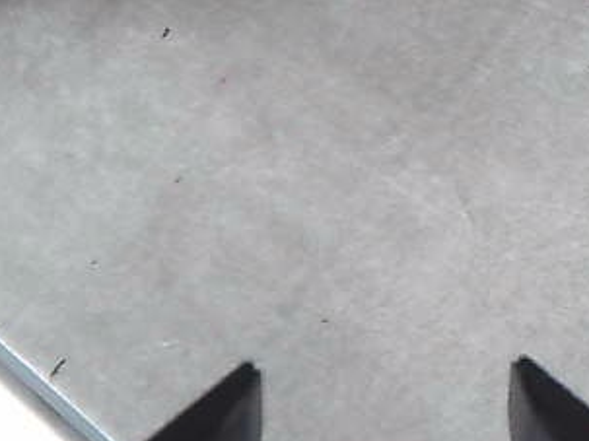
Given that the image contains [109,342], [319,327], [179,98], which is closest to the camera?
[319,327]

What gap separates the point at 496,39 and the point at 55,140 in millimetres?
208

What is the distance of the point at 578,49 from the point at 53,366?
251mm

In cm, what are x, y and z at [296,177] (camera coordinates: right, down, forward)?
(0.1, -1.8, 36.5)

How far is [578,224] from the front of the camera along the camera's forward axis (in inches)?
12.40

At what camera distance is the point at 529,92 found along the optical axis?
338mm

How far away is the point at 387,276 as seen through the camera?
0.336 metres

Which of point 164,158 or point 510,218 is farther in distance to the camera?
point 164,158

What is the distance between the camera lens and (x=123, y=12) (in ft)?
1.411

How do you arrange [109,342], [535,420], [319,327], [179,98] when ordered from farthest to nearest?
1. [179,98]
2. [109,342]
3. [319,327]
4. [535,420]

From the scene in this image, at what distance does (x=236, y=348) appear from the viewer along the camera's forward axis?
351 mm

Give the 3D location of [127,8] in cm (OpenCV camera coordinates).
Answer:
(-8.0, -10.3, 43.0)

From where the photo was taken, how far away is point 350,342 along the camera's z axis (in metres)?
0.334

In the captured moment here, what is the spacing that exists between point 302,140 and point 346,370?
0.325 ft

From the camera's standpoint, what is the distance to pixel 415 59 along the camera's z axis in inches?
14.24

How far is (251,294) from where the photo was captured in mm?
356

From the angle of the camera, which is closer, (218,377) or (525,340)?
(525,340)

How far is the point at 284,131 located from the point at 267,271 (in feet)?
0.202

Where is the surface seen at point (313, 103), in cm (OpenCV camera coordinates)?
(0.8, -5.0, 37.3)

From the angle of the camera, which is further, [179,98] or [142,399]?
[179,98]

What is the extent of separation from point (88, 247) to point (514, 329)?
0.189 metres

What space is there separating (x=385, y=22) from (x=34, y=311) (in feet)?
0.644

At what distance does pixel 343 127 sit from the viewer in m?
0.364
